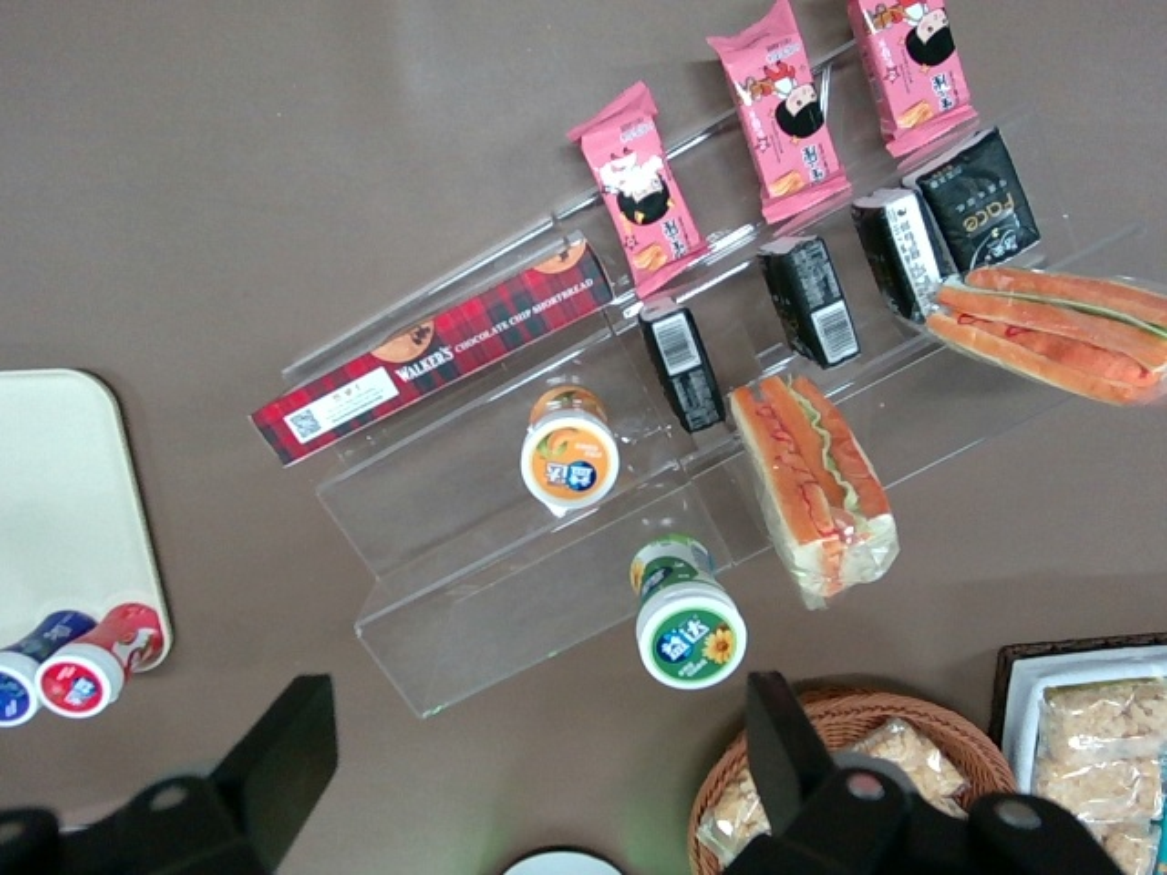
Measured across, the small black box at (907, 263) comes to 0.04 m.
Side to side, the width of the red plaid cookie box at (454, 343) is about 0.04 m.
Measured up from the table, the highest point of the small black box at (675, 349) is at 0.15 m.
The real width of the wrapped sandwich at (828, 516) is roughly 0.05 m.
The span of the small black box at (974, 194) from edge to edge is 0.05 m.
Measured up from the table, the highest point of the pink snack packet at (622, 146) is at 0.07 m.
